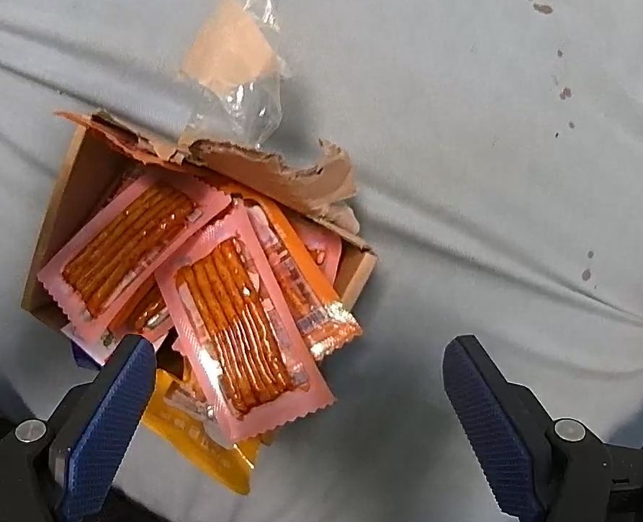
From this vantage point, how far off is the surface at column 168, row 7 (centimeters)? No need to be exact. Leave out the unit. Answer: 20
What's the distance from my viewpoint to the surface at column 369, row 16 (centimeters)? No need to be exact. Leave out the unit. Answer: 19
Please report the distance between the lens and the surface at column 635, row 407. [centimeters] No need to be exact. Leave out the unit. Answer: 18
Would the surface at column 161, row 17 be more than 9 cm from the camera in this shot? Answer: Yes.
